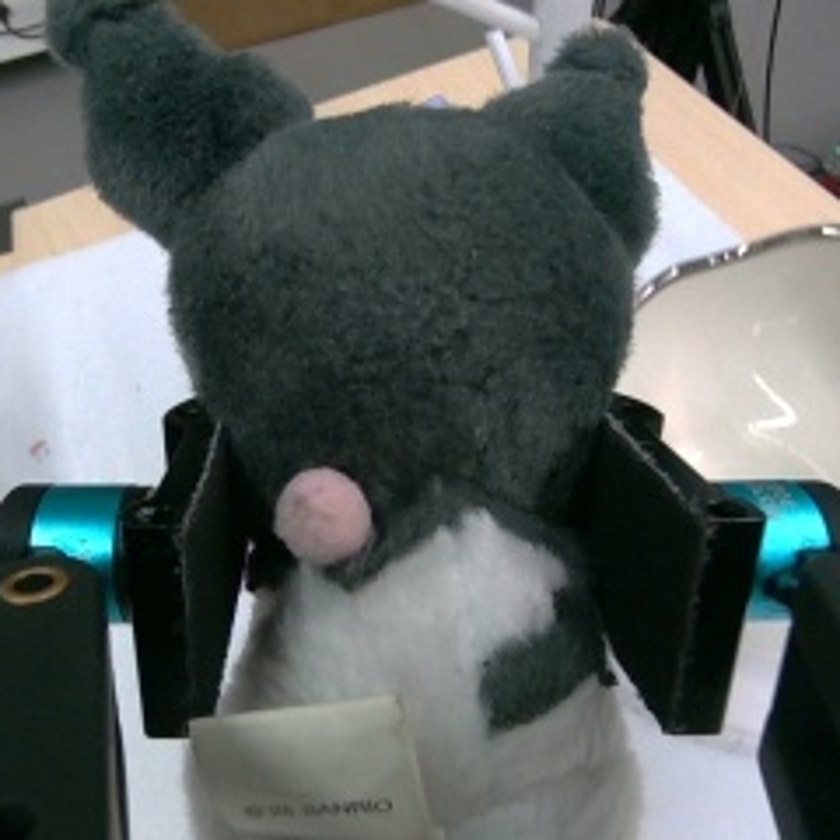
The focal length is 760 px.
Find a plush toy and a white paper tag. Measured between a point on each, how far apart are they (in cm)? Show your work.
Plush toy: pixel (404, 243), depth ≈ 8.2 cm
White paper tag: pixel (306, 768), depth ≈ 7.4 cm
Difference in the image plane ≈ 5.4 cm
Depth difference = 8.2 - 7.4 = 0.8 cm
Distance = sqrt(difference in the image plane^2 + depth difference^2) = sqrt(5.4^2 + 0.8^2) = 5.5 cm
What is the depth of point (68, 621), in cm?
6.4
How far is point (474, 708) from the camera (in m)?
0.080
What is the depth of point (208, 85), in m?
0.093
